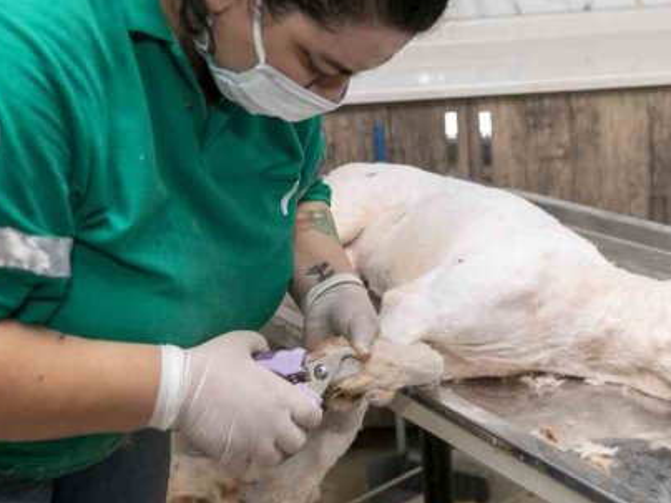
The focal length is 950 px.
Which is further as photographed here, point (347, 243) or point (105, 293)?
point (347, 243)

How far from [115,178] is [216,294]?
0.24 metres

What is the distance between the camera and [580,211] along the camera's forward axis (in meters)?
2.00

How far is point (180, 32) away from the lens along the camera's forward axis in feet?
2.98

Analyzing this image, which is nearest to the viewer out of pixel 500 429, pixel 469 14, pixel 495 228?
pixel 500 429

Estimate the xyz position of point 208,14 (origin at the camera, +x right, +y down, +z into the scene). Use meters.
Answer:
(-0.12, -0.22, 0.87)

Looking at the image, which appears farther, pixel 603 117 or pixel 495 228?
pixel 603 117

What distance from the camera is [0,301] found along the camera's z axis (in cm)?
79

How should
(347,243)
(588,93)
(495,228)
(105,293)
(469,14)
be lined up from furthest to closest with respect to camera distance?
(469,14) > (588,93) > (347,243) > (495,228) > (105,293)

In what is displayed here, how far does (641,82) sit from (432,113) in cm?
51

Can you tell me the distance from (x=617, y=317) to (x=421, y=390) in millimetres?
298

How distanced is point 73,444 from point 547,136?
162cm

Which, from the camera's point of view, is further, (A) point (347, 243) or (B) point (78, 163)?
(A) point (347, 243)

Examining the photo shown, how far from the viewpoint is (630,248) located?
1.80 metres

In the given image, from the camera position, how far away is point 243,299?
1.13 metres

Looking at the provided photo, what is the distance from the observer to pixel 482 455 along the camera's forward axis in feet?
4.01

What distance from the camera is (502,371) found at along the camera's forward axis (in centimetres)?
139

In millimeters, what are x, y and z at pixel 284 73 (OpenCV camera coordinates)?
(-50, -174, 916)

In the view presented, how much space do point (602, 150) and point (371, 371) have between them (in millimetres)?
1341

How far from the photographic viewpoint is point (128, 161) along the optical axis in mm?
867

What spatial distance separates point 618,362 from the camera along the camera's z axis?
1.35 meters

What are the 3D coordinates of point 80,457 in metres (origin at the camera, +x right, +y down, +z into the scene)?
(-0.28, 0.23, 1.07)

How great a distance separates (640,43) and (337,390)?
189 centimetres
